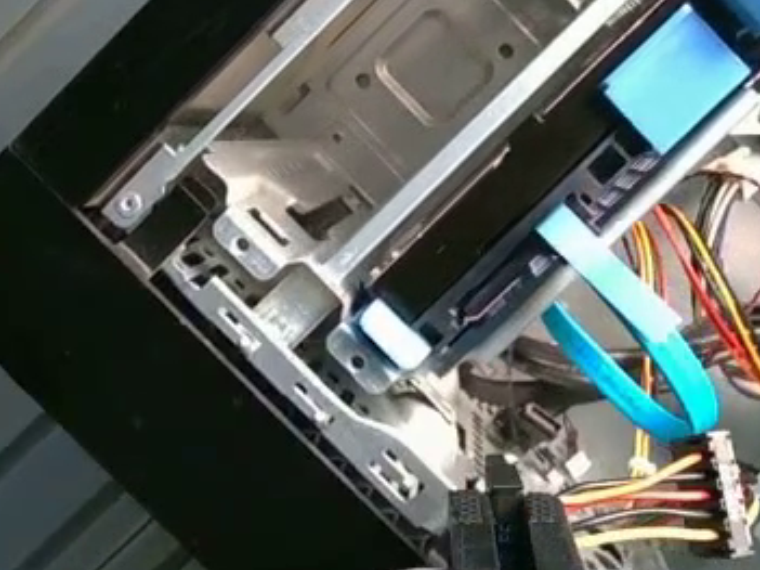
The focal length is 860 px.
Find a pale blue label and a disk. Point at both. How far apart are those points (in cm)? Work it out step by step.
Pale blue label: at (680, 81), depth ≈ 18.6 cm
Disk: at (579, 176), depth ≈ 19.2 cm
Difference in the image plane ≈ 3.0 cm
Depth difference = 19.2 - 18.6 = 0.6 cm
Total distance = √(difference in the image plane² + depth difference²) = √(3.0² + 0.6²) = 3.1 cm
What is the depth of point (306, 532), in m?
0.177
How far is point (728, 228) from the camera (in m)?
0.344
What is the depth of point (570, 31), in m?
0.188
